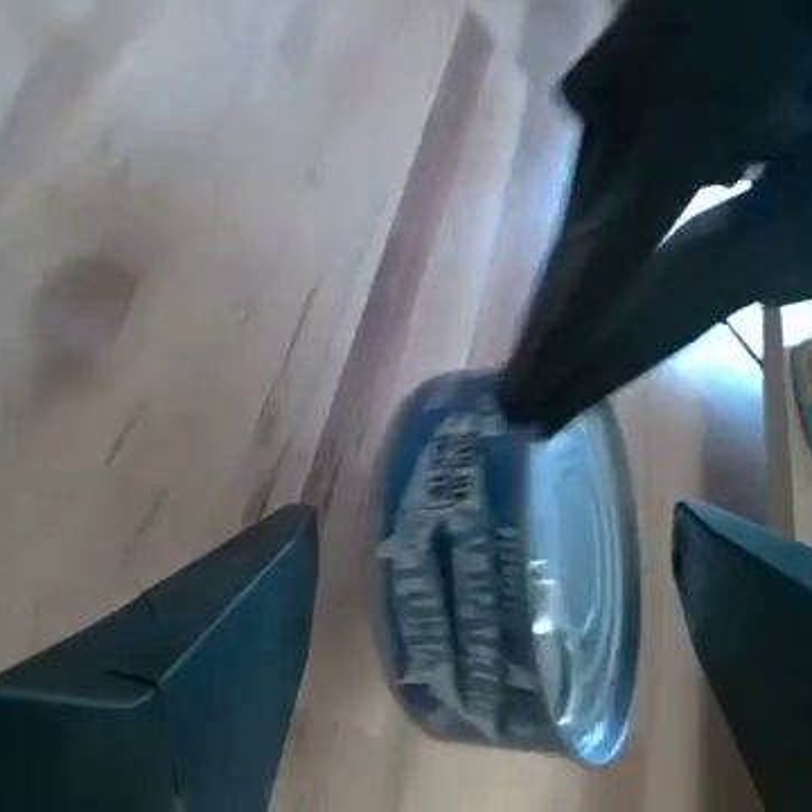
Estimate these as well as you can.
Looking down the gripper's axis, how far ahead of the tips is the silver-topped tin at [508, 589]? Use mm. 11
